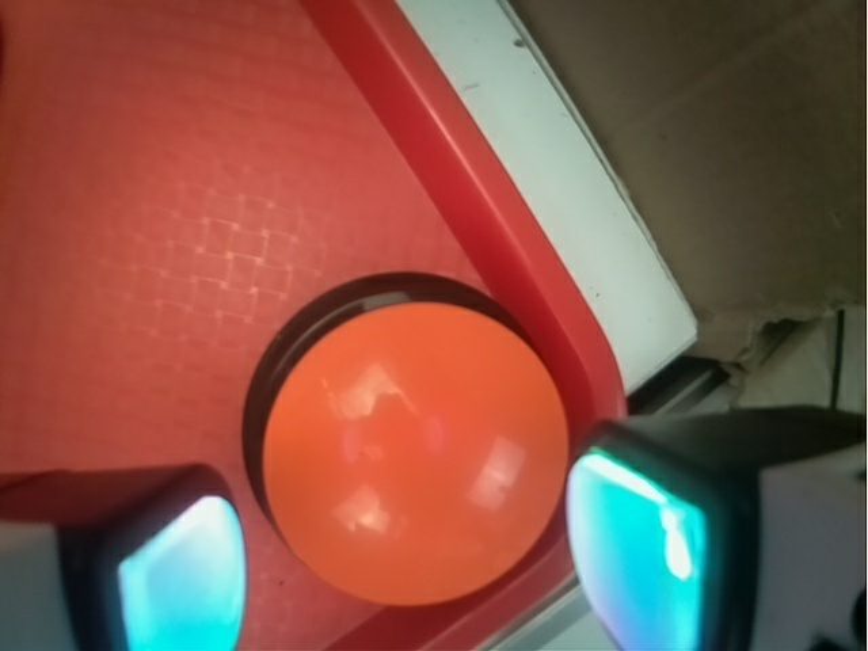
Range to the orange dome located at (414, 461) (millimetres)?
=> 98 mm
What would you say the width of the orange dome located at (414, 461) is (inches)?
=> 3 in
